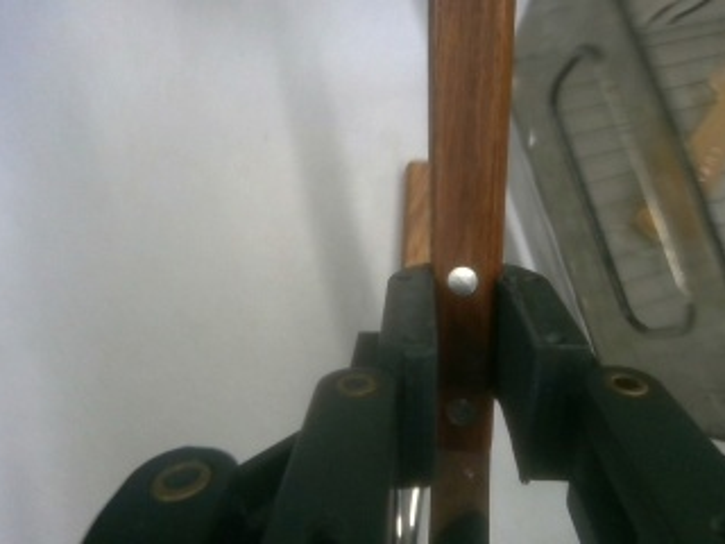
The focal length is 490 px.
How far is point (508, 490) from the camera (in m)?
0.17
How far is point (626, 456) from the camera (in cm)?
5.6
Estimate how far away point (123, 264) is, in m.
0.17
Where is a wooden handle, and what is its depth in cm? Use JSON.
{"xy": [470, 23], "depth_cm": 7.1}
